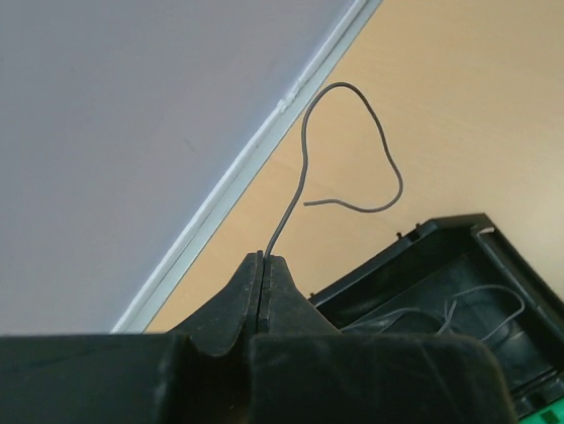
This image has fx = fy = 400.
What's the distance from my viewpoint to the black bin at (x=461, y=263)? About 12.5 inches.
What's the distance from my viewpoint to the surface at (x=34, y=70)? About 11.1 inches.
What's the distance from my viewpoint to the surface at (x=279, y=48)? About 17.3 inches.
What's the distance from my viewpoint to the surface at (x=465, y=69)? About 15.0 inches.
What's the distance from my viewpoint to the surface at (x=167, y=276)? About 17.8 inches.
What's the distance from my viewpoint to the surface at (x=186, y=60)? About 14.4 inches.
